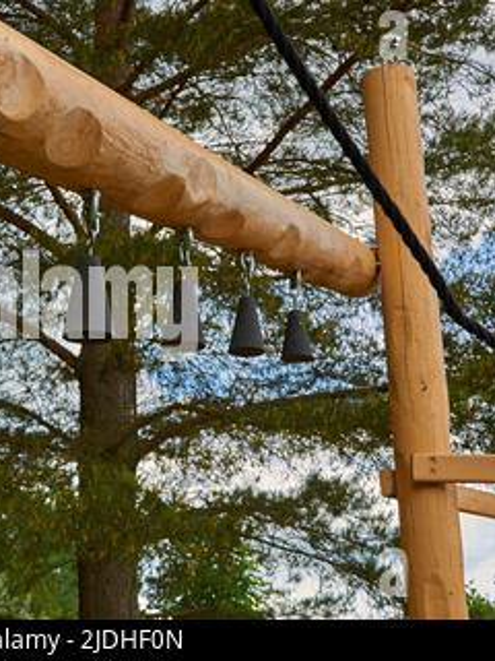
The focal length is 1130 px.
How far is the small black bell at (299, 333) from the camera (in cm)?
234.8
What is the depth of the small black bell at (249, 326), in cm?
214.5
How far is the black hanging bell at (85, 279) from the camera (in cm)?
164.0
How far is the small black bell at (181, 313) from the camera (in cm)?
188.2
